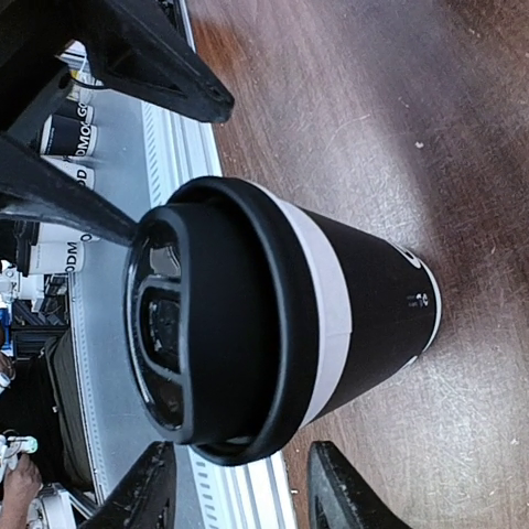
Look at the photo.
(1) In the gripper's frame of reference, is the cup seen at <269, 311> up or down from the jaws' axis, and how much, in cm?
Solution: 4.4 centimetres up
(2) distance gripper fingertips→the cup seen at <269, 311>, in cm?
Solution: 4.5 centimetres
